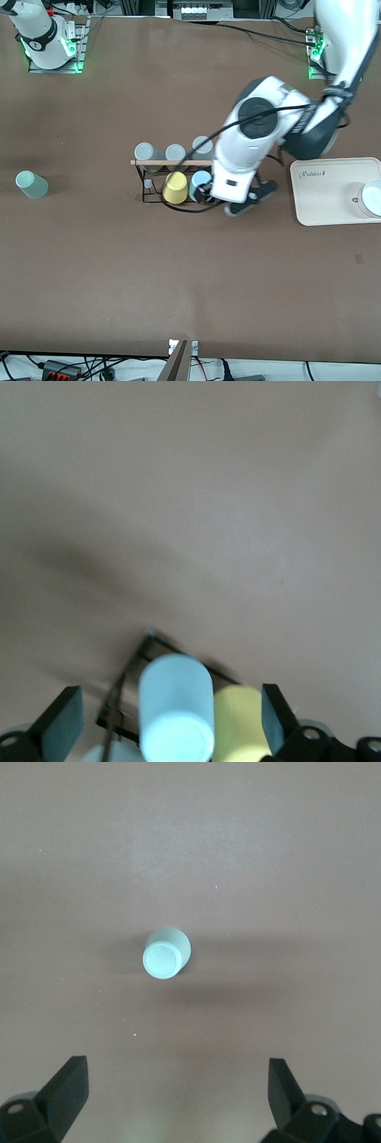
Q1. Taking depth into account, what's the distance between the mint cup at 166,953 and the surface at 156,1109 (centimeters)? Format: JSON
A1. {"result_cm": 34.0}

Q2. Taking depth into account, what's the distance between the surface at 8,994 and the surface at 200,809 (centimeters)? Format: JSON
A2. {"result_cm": 45.7}

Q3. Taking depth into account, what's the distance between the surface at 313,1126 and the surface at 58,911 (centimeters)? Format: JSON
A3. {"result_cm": 51.1}

